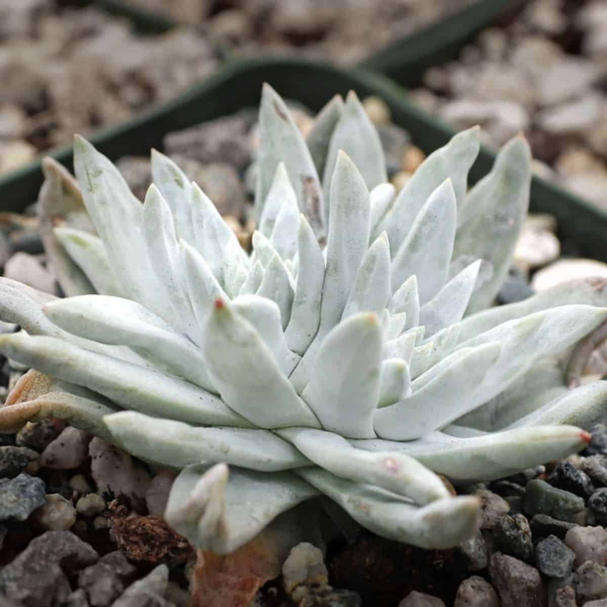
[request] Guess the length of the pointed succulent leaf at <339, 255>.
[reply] 28 millimetres.
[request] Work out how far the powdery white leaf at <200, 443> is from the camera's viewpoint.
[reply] 135 millimetres.
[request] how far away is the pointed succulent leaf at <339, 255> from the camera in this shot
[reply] 149 millimetres.
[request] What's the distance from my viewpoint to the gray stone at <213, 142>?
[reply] 223 millimetres.
